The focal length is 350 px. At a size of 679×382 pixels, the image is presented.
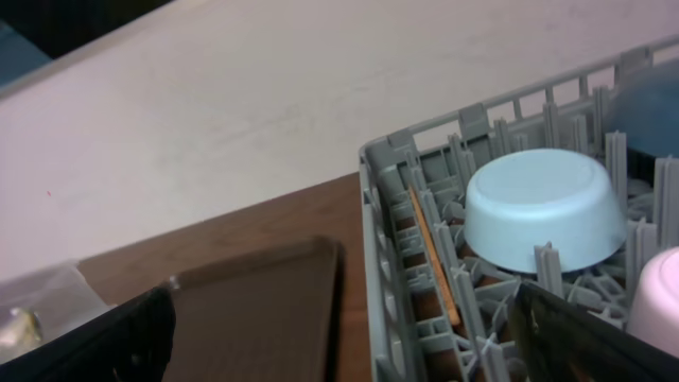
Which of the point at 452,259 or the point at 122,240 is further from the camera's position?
the point at 122,240

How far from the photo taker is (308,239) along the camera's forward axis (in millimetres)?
481

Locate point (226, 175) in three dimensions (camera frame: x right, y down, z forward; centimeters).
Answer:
(-21.1, -2.6, 66.0)

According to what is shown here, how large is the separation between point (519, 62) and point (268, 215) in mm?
479

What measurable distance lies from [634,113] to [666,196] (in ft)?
0.26

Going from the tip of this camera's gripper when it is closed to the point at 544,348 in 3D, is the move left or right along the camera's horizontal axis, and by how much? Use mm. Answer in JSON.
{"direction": "right", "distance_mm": 48}

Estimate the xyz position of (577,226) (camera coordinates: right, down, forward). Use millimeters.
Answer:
(161, 25, 228)

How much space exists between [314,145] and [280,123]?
0.233ft

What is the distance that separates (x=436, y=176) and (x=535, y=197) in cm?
22.7

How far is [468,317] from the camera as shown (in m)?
0.23

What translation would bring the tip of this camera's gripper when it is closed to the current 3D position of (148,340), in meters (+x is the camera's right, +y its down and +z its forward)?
(-0.047, 0.003, -0.009)

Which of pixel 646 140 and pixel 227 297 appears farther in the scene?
pixel 227 297

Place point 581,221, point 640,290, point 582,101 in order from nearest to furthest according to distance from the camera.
point 640,290 → point 581,221 → point 582,101

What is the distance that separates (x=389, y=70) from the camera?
0.55m

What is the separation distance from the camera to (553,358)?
7.7 cm

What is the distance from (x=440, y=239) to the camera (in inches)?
10.28

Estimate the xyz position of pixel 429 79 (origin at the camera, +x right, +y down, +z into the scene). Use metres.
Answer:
(0.149, -0.177, 0.551)

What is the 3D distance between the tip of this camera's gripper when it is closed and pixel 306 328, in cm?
27.4

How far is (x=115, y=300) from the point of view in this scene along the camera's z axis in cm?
55.4

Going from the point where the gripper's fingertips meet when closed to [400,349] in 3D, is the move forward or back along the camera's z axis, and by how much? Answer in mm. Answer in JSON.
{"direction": "forward", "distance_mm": 121}

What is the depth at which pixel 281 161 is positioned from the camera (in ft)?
2.09

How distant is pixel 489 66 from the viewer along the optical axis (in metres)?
0.54

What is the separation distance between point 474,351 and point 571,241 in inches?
3.97

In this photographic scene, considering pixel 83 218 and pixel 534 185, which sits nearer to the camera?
pixel 534 185

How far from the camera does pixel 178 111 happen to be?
2.006 feet

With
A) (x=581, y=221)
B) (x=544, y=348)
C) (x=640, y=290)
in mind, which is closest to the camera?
(x=544, y=348)

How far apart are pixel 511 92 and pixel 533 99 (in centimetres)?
3.4
